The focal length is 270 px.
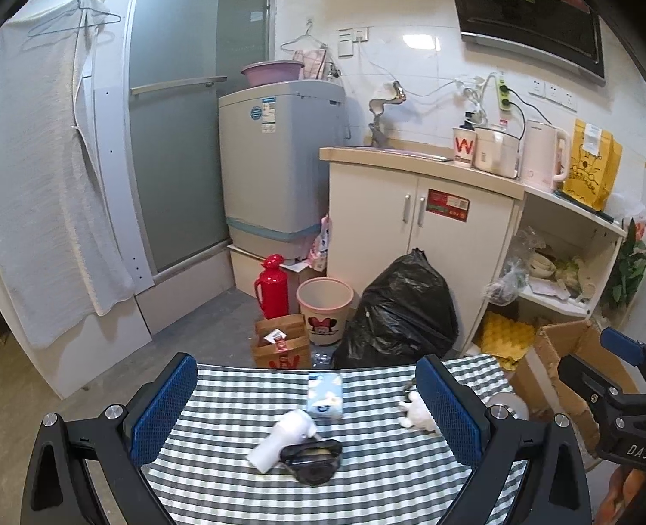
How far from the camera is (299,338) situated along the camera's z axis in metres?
0.853

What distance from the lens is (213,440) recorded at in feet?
0.939

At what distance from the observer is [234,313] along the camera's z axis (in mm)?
1326

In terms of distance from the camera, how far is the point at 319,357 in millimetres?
1067

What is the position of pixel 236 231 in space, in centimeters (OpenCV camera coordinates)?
(-44.5, -16.1, 131.2)

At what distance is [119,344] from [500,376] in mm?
1401

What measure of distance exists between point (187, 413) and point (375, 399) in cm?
29.4

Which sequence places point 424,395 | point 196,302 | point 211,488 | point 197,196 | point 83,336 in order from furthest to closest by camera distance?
point 196,302 → point 197,196 → point 83,336 → point 211,488 → point 424,395

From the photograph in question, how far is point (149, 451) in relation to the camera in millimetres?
55

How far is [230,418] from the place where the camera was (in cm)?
32.2

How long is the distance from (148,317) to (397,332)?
3.704 feet

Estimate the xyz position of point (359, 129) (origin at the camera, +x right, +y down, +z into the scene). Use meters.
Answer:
(0.198, -0.700, 1.272)

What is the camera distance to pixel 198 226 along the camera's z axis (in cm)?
123.6

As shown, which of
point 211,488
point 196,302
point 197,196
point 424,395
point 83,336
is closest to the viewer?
point 424,395

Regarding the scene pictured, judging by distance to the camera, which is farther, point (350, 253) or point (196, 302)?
point (196, 302)

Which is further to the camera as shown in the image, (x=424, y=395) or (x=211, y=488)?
(x=211, y=488)

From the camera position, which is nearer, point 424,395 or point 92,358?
point 424,395

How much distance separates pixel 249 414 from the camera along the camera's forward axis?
331 mm

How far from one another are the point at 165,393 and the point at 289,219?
3.428 feet

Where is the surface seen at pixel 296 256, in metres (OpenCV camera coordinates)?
(-0.121, -0.026, 1.209)

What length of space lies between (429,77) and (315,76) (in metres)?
0.614

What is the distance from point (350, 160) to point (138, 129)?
0.887 meters

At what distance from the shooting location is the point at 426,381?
3.91 inches
